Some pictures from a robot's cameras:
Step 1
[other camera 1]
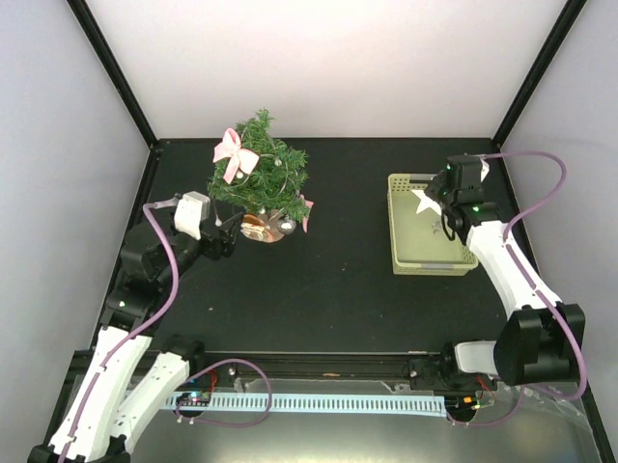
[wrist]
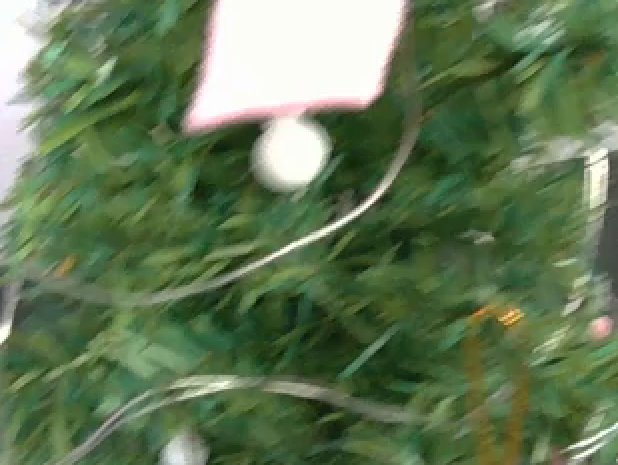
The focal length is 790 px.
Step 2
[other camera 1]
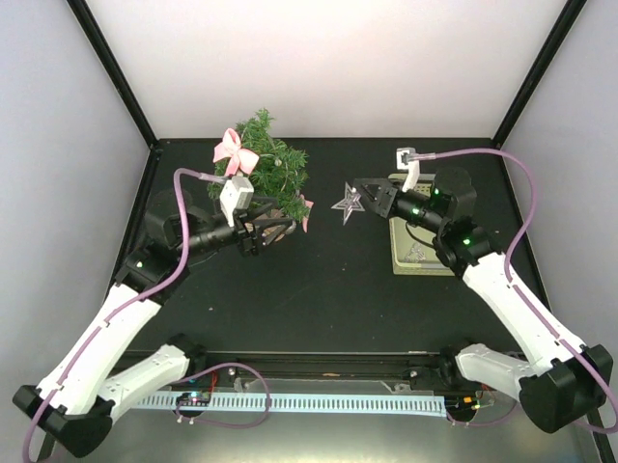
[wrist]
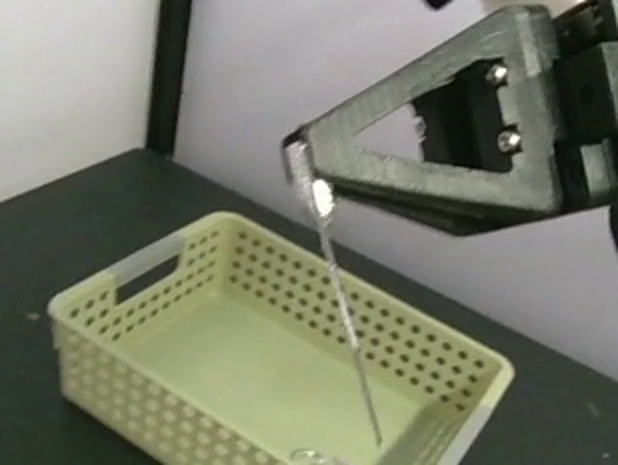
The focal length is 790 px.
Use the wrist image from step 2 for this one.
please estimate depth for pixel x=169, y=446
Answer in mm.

545mm

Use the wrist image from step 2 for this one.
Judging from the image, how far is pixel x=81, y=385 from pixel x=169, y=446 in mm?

83mm

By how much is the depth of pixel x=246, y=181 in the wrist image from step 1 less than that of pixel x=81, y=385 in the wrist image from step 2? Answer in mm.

388mm

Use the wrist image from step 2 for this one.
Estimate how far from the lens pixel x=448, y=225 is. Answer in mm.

269mm

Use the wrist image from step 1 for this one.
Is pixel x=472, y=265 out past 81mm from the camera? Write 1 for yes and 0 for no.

1

